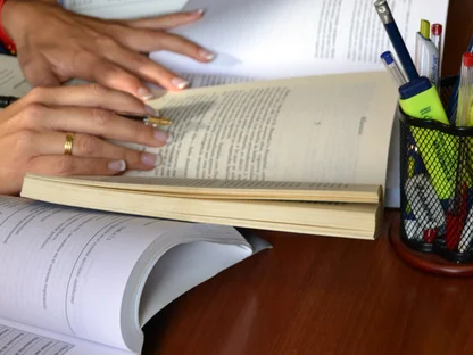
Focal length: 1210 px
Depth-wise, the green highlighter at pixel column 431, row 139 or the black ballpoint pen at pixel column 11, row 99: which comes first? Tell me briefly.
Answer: the green highlighter
